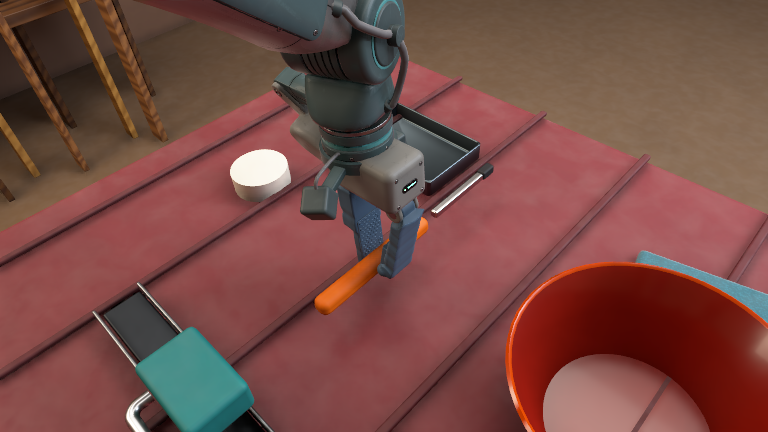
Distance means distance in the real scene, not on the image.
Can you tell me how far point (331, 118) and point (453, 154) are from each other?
14.16 inches

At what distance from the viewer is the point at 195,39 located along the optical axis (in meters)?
2.54

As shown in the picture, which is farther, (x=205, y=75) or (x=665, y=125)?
(x=205, y=75)

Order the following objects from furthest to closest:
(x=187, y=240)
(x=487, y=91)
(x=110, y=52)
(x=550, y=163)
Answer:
(x=110, y=52)
(x=487, y=91)
(x=550, y=163)
(x=187, y=240)

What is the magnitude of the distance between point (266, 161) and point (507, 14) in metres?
2.19

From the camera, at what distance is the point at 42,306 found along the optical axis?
23.54 inches

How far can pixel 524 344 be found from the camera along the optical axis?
1.496 feet

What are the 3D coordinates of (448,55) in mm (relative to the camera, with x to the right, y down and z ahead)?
(279, -695, 2317)

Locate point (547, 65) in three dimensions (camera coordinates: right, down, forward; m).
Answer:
(0.678, -0.624, 2.218)

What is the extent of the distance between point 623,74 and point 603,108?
0.27m

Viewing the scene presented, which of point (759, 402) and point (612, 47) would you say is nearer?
point (759, 402)

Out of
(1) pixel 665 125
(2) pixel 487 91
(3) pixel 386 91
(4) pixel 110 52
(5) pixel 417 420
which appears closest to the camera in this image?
(3) pixel 386 91

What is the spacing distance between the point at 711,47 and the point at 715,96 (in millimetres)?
393

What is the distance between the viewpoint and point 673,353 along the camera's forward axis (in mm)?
489

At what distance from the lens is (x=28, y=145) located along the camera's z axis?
1993mm

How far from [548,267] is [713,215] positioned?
0.739ft

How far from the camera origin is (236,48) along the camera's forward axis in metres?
2.46

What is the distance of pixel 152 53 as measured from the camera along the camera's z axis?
246.3cm

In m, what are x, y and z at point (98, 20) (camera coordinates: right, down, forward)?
(-1.264, -0.866, 2.368)

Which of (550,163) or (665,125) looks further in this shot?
(665,125)

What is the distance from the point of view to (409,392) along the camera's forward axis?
505 millimetres

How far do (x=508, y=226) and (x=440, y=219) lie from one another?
83mm

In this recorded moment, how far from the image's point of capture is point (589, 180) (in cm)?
70.2
